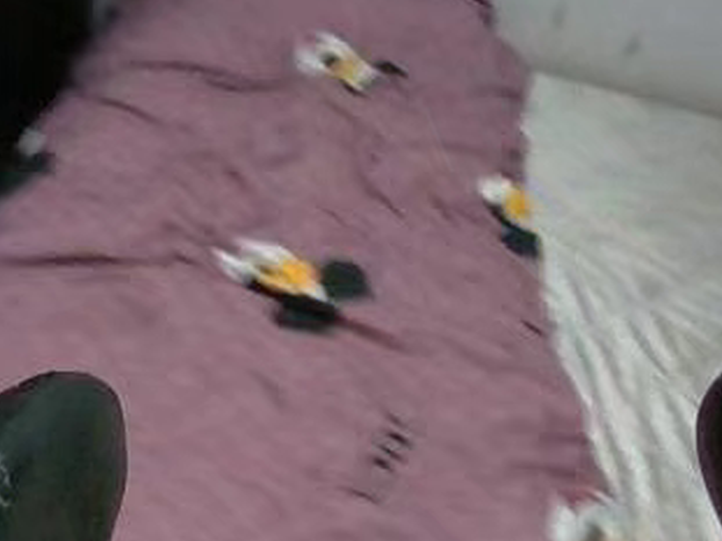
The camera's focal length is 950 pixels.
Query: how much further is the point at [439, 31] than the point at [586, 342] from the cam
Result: 40.1 cm.
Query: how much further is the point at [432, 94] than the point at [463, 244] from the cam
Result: 26.1 cm.
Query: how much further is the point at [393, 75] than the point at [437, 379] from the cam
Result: 46.4 cm.
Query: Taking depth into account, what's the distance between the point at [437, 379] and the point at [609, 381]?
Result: 17.6 cm.
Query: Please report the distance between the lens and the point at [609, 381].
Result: 79.4 cm.
